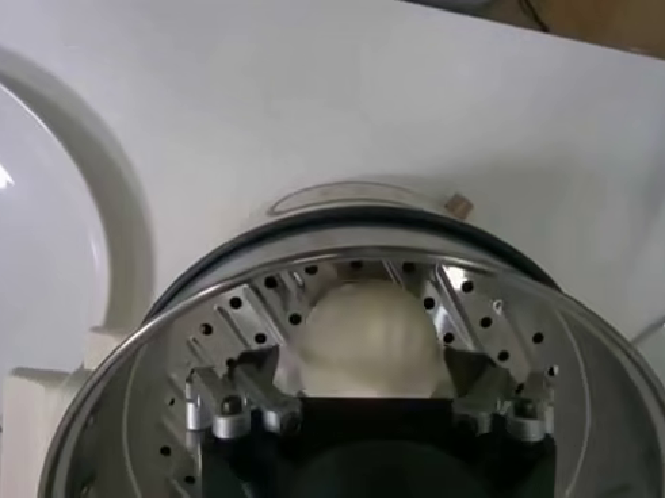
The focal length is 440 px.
**What distance separates the small round cream-white steamed bun at (362, 338) from the camera?
A. 10.8 centimetres
B. 22.8 centimetres**
B. 22.8 centimetres

**Along the viewing direction, how far away is the spot at pixel (270, 236)?
A. 20.5 centimetres
B. 40.7 centimetres
C. 28.9 centimetres**
A. 20.5 centimetres

**For this image, determine the depth of the spot at pixel (356, 324).
A. 48.9 centimetres
B. 23.0 centimetres**
B. 23.0 centimetres

